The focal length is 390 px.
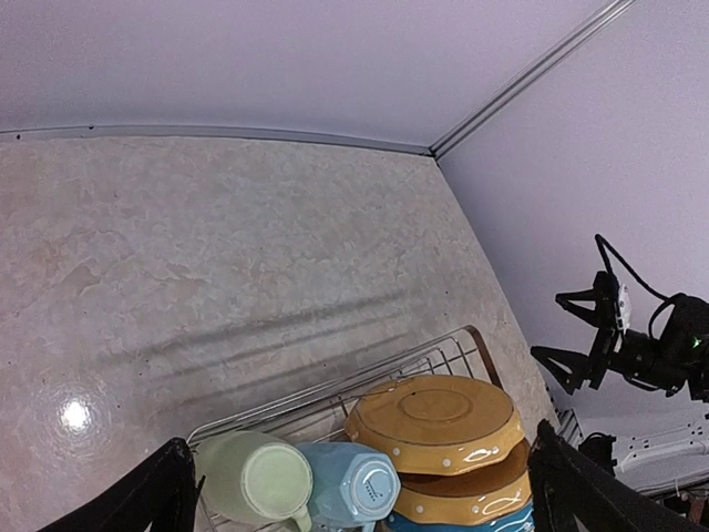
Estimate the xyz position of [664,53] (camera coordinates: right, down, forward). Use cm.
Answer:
(63.0, -43.5, 53.9)

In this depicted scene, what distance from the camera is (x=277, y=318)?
1.506ft

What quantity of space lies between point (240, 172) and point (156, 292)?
22.0 centimetres

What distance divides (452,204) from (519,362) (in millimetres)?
377

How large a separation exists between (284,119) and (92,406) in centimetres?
51.7

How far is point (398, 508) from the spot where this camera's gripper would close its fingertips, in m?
0.290

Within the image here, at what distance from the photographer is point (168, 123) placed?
49.5cm

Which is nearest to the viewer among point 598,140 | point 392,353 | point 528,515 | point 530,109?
point 528,515

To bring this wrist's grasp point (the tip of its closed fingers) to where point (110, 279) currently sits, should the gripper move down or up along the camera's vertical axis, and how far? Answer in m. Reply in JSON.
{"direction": "up", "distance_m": 0.037}

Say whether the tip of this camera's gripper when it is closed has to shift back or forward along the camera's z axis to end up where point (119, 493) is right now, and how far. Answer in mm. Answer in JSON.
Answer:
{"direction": "back", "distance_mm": 32}

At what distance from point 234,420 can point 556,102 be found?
2.815 ft

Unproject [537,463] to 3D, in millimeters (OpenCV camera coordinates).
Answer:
(48, 52, 88)

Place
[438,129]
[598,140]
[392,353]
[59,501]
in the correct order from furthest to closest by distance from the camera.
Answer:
[438,129]
[598,140]
[392,353]
[59,501]

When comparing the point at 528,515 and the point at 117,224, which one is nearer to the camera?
the point at 528,515

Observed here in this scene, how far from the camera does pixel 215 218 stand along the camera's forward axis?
465 millimetres

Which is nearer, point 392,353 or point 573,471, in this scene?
point 573,471

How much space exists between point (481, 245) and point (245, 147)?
61.7 cm

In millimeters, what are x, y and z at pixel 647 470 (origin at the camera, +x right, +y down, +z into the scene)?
(682, 476, 648)

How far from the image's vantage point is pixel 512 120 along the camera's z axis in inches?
32.42

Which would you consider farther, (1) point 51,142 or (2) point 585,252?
(2) point 585,252

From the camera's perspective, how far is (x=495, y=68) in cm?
71.1

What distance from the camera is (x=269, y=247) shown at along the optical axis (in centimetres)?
49.8

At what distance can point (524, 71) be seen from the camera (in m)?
0.753

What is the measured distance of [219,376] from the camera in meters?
0.382

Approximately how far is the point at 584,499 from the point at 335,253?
0.513 meters

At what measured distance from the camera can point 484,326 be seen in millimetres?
721

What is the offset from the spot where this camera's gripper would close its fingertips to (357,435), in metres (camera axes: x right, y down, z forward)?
(0.000, 0.113, 0.264)
